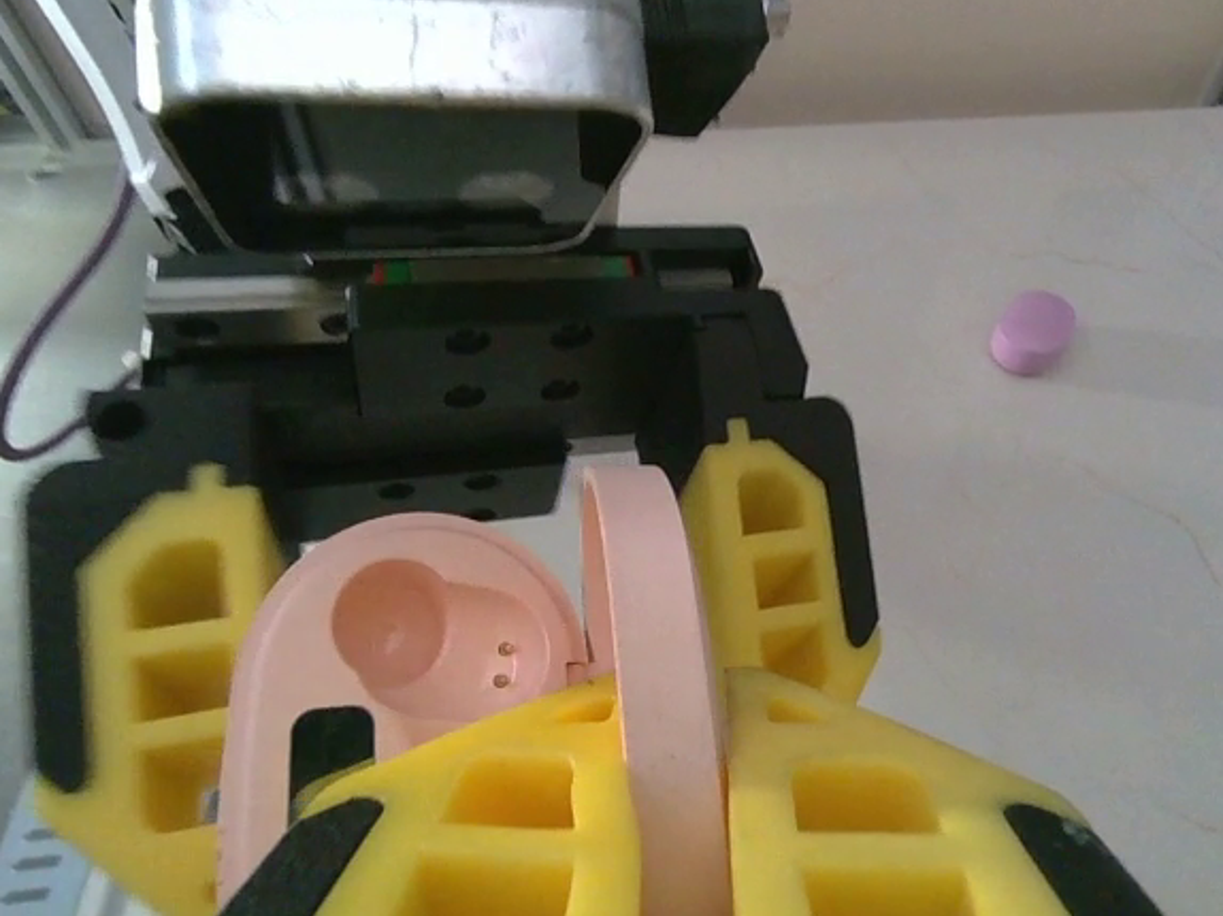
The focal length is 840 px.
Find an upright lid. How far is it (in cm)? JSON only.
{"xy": [640, 623], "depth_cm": 7.5}
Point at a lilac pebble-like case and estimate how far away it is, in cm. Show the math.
Location: (1032, 331)
Opposite edges: (1003, 316), (1063, 352)
Size in the image = sqrt((1063 - 1003)**2 + (352 - 316)**2) = 70 px
Actual size ~ 4.1 cm
Depth = focal length * actual size / size in the image = 840 * 4.1 / 70 = 49.2 cm
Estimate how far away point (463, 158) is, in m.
0.077
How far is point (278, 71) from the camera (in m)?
0.063
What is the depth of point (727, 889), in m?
0.065
